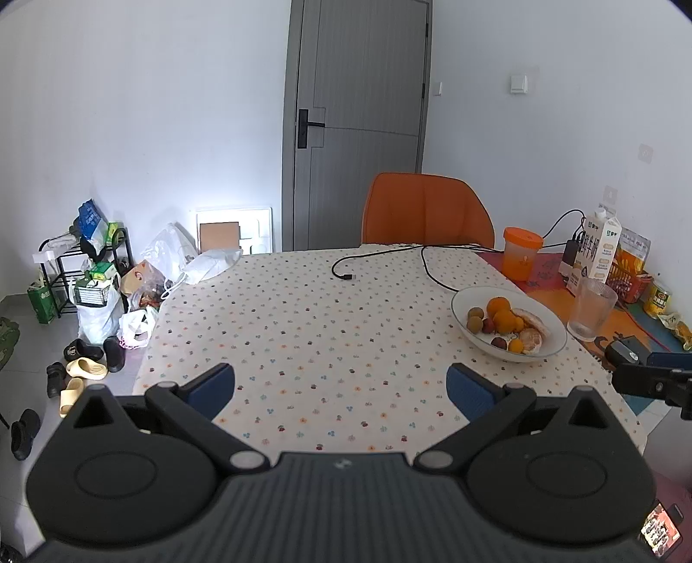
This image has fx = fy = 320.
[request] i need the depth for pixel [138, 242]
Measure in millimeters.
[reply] approximately 1706 mm
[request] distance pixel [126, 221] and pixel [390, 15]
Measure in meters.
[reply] approximately 2.059 m
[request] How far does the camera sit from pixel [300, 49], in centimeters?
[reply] approximately 142.9 cm
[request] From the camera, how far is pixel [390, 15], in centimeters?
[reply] approximately 142.0 cm
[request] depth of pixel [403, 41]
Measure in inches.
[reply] approximately 60.1 in
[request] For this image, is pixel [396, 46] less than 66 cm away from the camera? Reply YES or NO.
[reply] NO
